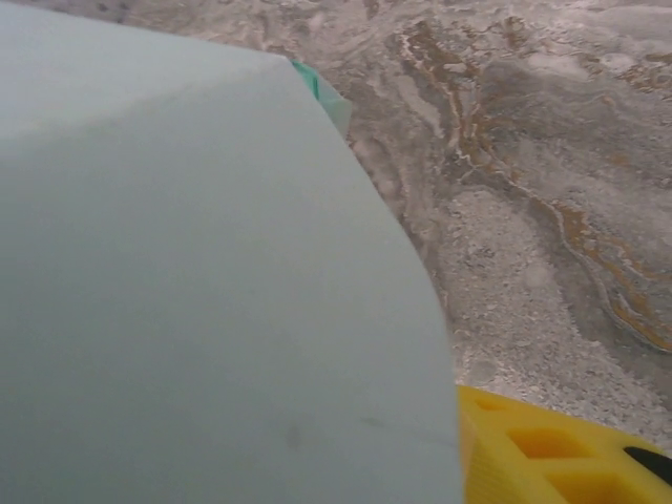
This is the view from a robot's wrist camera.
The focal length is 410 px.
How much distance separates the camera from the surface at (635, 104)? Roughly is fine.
22 cm from the camera.
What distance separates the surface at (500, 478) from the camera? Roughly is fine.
6 cm from the camera.
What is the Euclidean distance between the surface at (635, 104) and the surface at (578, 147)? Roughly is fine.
4 cm
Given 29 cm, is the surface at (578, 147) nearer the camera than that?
yes
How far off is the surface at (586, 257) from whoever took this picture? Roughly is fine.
20 cm.
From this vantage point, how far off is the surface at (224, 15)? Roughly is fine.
Depth: 45 cm.
